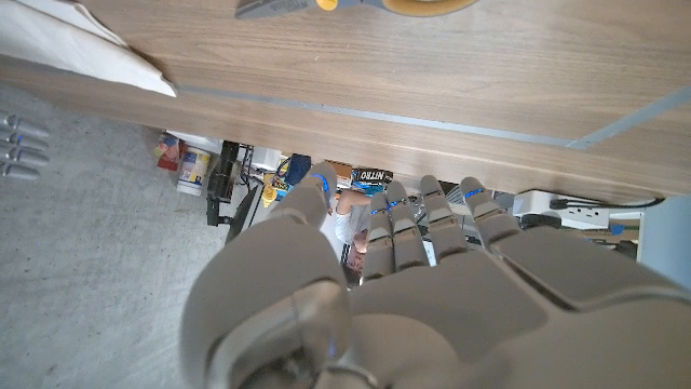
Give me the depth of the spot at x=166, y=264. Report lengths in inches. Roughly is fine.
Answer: 48 inches
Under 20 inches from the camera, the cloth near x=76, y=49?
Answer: yep
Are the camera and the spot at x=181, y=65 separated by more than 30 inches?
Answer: nope
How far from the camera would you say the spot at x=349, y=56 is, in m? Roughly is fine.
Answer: 0.24 meters
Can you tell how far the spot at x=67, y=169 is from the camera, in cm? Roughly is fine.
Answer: 80 centimeters
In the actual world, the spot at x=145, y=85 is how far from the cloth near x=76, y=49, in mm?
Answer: 73 millimeters
